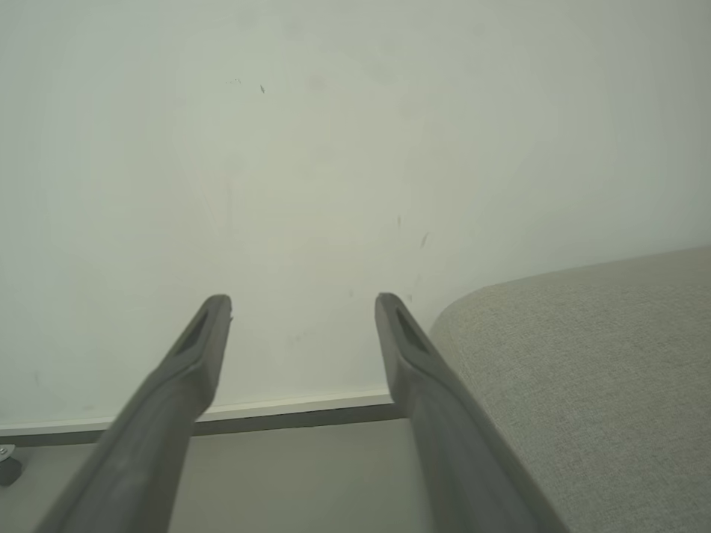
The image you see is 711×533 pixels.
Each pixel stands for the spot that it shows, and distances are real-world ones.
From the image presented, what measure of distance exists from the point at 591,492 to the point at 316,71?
0.477 metres

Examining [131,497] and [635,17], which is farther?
[635,17]

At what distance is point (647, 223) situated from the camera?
53.4 centimetres

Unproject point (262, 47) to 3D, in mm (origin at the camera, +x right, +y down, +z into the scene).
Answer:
(-116, -274, 437)

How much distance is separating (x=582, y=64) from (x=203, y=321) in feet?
1.781

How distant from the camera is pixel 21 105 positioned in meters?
0.452

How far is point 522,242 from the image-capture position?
544 millimetres

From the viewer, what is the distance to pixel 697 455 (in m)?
0.204

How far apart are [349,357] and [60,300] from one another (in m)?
0.524

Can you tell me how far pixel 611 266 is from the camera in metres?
0.405

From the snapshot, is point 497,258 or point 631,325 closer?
point 631,325

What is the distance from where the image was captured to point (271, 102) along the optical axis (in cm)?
46.3

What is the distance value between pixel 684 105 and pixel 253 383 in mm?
750

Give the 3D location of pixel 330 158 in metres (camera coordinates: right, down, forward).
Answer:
(-0.035, -0.147, 0.493)

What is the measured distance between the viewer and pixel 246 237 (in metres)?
0.537

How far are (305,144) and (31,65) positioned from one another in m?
0.394

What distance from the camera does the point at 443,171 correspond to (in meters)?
0.503

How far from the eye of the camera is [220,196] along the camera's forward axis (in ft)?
1.676

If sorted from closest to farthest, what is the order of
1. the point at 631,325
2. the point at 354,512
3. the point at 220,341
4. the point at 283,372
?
1. the point at 220,341
2. the point at 631,325
3. the point at 354,512
4. the point at 283,372

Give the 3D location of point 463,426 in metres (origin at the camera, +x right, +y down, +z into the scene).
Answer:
(0.020, 0.031, 0.071)

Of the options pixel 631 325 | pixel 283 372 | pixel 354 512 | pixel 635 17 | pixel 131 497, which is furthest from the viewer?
pixel 283 372

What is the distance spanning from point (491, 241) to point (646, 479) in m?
0.373

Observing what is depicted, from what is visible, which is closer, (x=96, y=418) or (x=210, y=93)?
(x=210, y=93)
